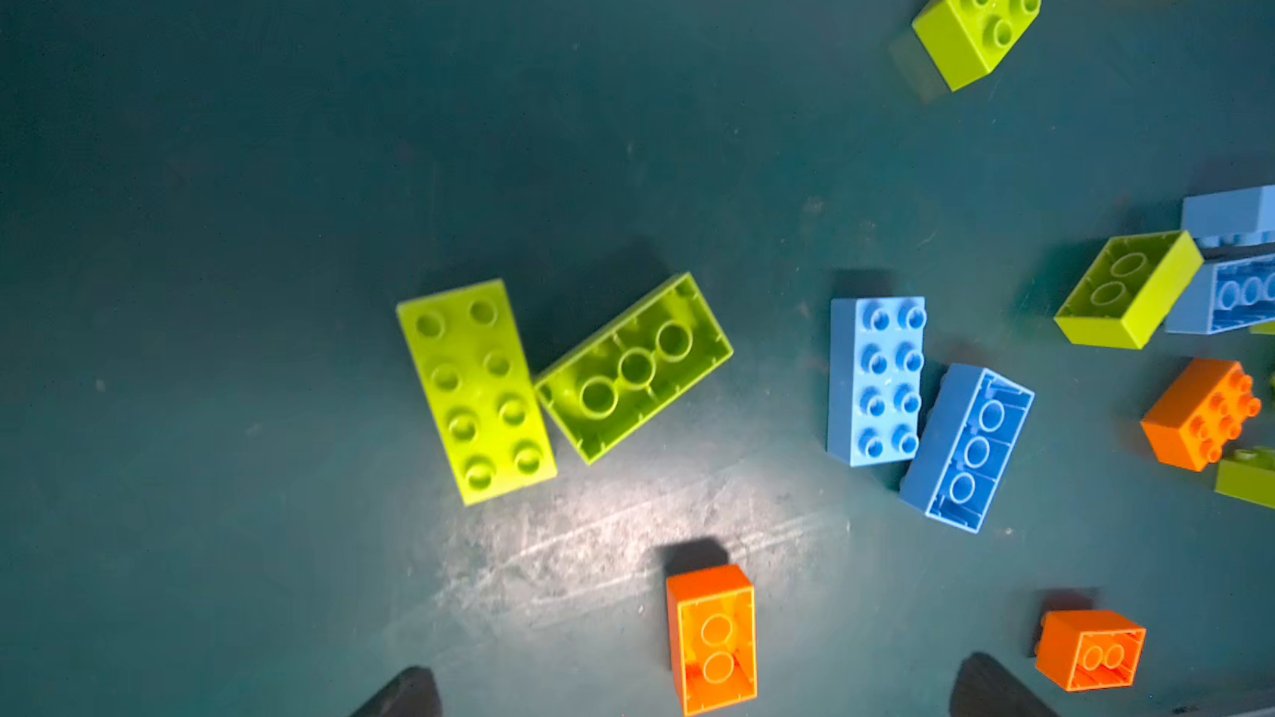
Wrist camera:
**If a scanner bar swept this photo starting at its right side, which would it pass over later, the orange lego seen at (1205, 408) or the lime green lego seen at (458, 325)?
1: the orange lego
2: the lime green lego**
2: the lime green lego

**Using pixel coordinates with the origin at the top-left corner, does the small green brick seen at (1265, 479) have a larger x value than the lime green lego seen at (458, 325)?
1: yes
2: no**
1: yes

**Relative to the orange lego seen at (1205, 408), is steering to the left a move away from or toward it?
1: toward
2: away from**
2: away from

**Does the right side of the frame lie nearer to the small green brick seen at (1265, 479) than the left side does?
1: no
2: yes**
2: yes

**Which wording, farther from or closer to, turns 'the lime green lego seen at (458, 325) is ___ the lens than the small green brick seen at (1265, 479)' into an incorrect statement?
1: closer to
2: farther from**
2: farther from

